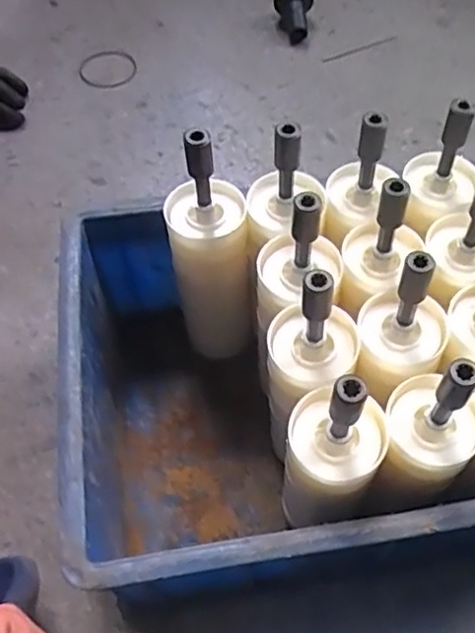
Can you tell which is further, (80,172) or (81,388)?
(80,172)

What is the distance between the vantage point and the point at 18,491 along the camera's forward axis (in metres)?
0.551

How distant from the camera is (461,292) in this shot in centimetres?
43.2

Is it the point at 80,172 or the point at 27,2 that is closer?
the point at 80,172

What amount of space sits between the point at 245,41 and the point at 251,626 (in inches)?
29.54

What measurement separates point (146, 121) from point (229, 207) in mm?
373

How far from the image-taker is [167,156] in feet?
2.522

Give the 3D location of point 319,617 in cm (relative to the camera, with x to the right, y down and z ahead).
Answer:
(6.4, 23.4, 47.8)

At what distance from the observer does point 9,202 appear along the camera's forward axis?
76.0 centimetres

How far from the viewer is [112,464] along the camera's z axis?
502mm

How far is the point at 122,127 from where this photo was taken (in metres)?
0.806

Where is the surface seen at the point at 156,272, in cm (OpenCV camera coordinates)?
(-7.1, -3.8, 57.7)

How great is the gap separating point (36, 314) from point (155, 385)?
5.69 inches

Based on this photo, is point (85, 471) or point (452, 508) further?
point (85, 471)

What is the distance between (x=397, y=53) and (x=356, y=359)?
61.8 centimetres

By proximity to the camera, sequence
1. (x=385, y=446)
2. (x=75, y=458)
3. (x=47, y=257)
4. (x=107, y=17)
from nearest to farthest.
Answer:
(x=385, y=446)
(x=75, y=458)
(x=47, y=257)
(x=107, y=17)

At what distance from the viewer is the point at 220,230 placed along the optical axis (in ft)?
1.562

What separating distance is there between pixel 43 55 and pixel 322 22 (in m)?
0.381

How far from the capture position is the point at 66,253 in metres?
0.499

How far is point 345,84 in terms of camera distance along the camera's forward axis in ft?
2.788

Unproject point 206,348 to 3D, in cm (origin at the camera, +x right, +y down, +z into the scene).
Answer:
(-2.8, 3.1, 59.8)

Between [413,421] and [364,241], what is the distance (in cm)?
14.5

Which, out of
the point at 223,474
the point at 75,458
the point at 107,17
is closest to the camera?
the point at 75,458
